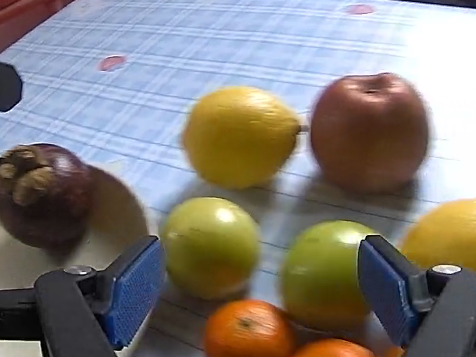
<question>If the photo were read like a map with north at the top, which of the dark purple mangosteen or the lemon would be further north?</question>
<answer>The lemon.</answer>
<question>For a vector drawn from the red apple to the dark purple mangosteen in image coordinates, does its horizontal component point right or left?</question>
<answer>Left.</answer>
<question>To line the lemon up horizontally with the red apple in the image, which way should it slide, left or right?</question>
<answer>Right.</answer>
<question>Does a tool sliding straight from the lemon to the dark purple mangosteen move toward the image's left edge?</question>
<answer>Yes.</answer>
